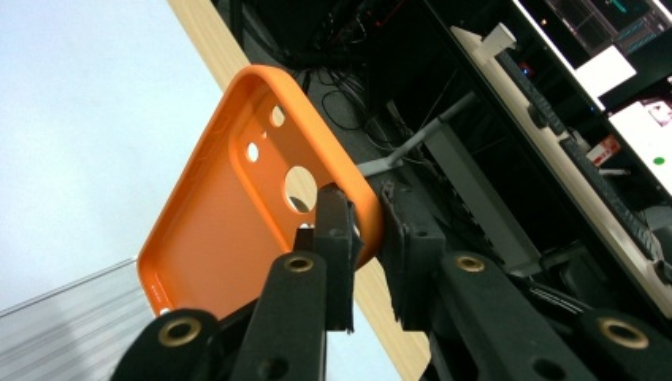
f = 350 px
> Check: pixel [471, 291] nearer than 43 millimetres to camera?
nope
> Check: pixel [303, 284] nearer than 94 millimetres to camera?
yep
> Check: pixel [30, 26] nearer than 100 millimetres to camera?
nope
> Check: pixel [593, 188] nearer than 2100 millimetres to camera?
yep
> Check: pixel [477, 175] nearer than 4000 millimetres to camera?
yep
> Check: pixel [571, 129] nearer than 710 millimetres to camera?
nope
